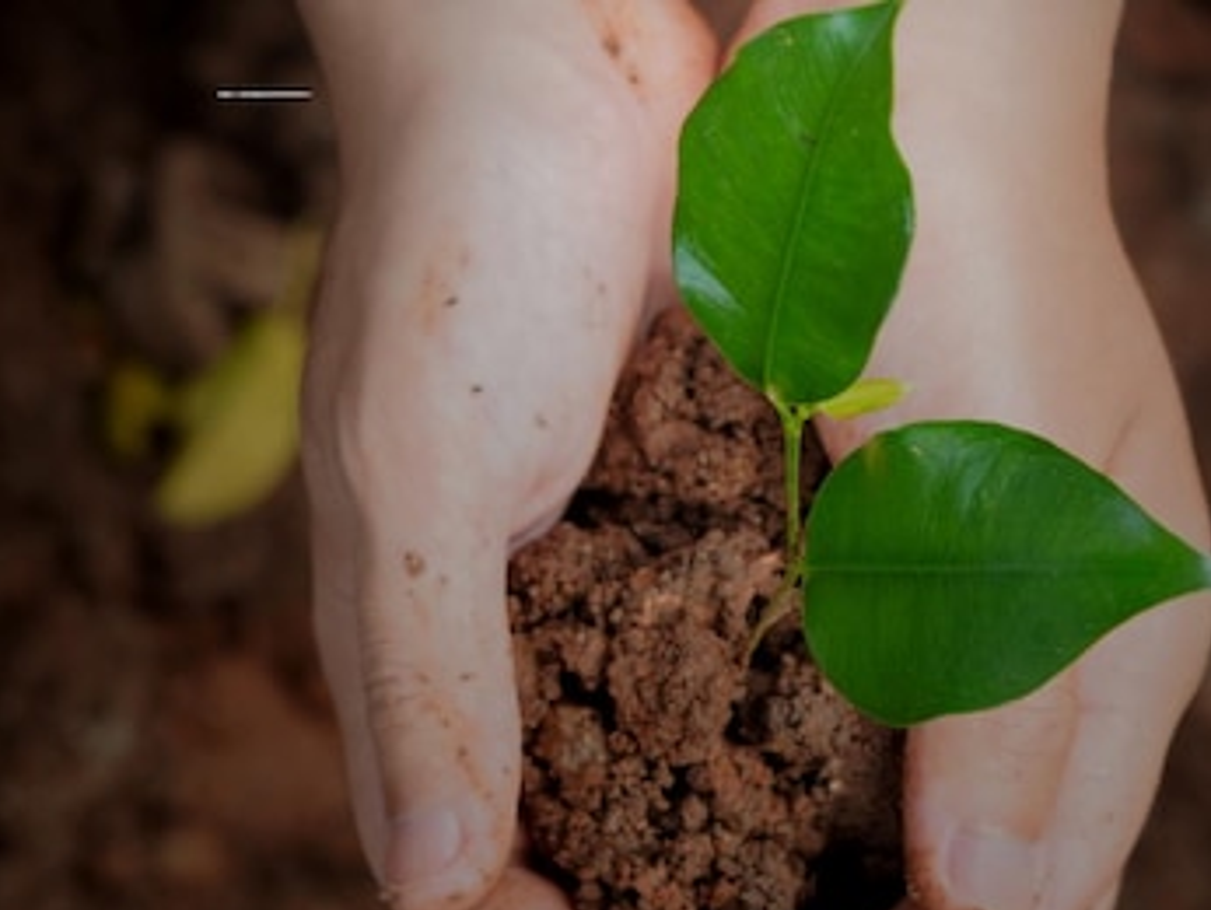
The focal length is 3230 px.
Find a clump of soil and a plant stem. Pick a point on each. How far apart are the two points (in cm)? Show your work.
Clump of soil: at (687, 694), depth ≈ 51.9 cm
Plant stem: at (789, 526), depth ≈ 52.0 cm
Gap in the image plane ≈ 3.2 cm
Depth gap = 52.0 - 51.9 = 0.1 cm
Distance = √(gap in the image plane² + depth gap²) = √(3.2² + 0.1²) = 3.2 cm
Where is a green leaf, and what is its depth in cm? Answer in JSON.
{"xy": [978, 568], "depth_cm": 46.1}
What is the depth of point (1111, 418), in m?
0.577
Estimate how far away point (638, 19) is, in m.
0.580
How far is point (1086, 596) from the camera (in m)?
0.449
